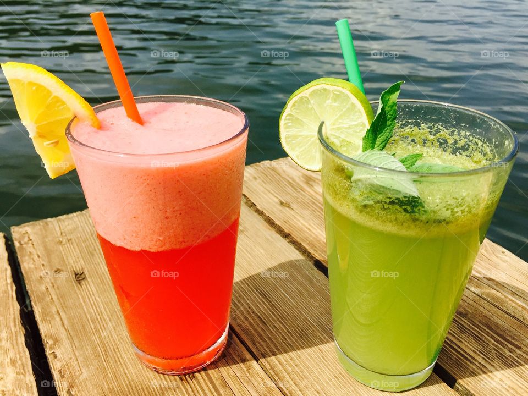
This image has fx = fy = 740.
**Question:** Before the grasp: does the green drink glass fit within a 12cm grip aperture?
**Answer:** Yep

**Question:** The lime slice at <328, 110> — how wide is it in reality? I need it in centimeters. Round it.
**Answer:** The width of the lime slice at <328, 110> is 5cm.

**Question:** how far the green straw at <349, 53> from the glass rim at <436, 175>
I need it in centimeters. Round it.
**Answer:** The distance from the green straw at <349, 53> to the glass rim at <436, 175> is 10cm.

**Question:** What's the distance from my viewpoint to the mint sprig at <383, 120>? I need it in centimeters. Round it.
**Answer:** The picture puts the mint sprig at <383, 120> at a depth of 34cm.

